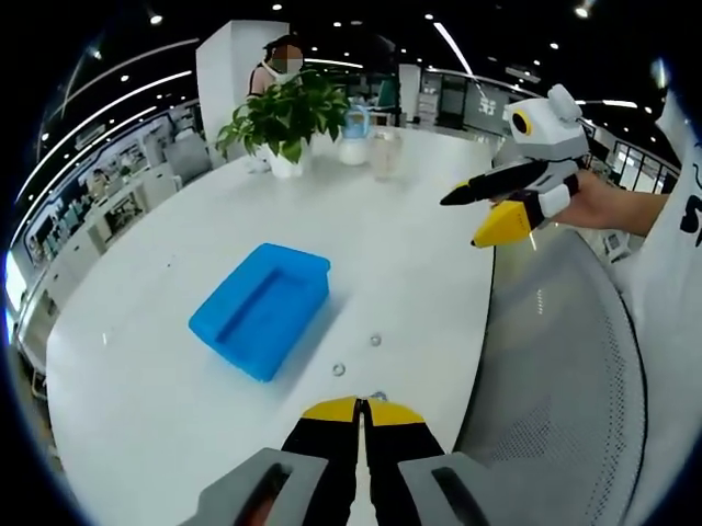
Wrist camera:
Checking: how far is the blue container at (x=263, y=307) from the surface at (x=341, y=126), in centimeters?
62.5cm
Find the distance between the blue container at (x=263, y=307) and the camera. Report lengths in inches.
12.0in
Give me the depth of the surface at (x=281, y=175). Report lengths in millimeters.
648mm
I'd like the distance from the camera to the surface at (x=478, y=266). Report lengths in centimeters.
36.4cm
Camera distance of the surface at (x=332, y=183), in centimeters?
59.3cm
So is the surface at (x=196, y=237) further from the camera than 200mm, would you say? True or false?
true
